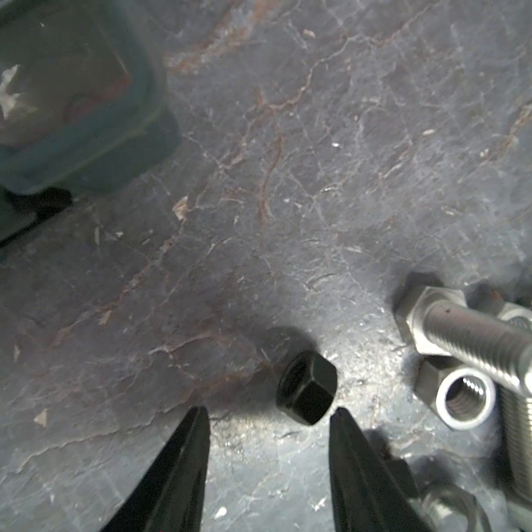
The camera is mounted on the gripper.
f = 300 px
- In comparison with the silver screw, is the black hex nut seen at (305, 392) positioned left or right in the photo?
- left
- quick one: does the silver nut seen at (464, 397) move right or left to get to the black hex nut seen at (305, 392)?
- left
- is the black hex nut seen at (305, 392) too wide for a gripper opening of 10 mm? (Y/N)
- Y
